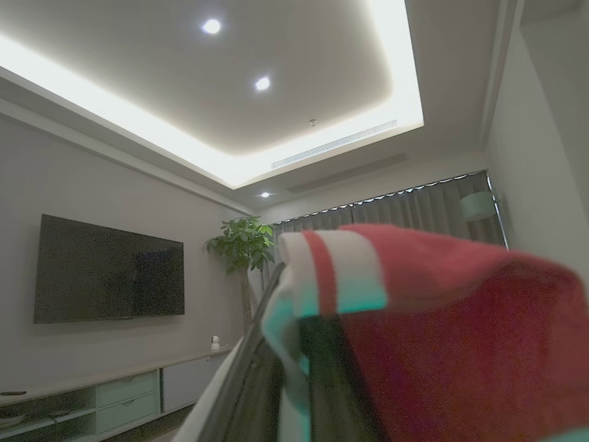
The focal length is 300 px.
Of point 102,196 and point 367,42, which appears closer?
point 367,42

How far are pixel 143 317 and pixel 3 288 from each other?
94.6cm

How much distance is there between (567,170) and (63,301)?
3.02 meters

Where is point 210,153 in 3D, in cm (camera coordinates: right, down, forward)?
(-87.8, -70.6, 324.1)

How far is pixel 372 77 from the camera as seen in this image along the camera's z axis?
2.41 m

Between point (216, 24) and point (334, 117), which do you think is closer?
point (216, 24)

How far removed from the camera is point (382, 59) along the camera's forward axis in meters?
2.25

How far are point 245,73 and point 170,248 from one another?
1669mm

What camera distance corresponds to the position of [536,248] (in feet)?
7.00

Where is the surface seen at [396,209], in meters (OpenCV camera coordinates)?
(1.229, -0.132, 3.667)

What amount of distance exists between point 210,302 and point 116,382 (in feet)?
4.48

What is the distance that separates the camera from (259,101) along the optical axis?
8.433 feet

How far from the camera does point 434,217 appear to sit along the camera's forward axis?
3450mm

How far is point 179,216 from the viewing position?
3.14 meters

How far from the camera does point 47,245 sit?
197.1 centimetres

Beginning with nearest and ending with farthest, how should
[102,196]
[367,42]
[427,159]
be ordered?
[367,42]
[102,196]
[427,159]

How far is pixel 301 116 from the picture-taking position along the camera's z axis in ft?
9.28

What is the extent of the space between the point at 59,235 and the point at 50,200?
279 mm

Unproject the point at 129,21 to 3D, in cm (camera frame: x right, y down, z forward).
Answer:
(-94.8, -114.5, 178.8)

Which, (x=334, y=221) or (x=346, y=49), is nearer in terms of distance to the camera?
(x=346, y=49)

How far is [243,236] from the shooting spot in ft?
11.32

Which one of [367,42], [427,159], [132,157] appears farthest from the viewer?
[427,159]

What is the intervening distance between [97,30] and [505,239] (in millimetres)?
3763
